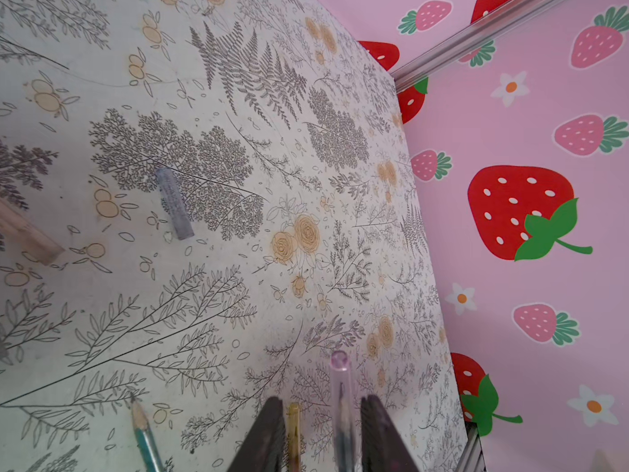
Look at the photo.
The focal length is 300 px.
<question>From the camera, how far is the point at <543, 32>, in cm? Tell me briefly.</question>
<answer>The point at <543, 32> is at a depth of 52.1 cm.</answer>
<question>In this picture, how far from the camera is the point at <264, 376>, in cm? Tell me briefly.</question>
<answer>The distance between the lens and the point at <264, 376> is 23.3 cm.</answer>
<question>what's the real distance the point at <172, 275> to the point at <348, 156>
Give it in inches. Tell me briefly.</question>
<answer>As the crow flies, the point at <172, 275> to the point at <348, 156> is 11.0 in.</answer>
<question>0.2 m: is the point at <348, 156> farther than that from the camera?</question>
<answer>yep</answer>
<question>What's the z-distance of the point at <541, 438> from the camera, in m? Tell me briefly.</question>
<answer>In camera coordinates, the point at <541, 438> has a depth of 0.520 m.</answer>
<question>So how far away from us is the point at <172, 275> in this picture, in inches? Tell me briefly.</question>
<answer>Relative to the camera, the point at <172, 275> sits at a depth of 7.7 in.</answer>
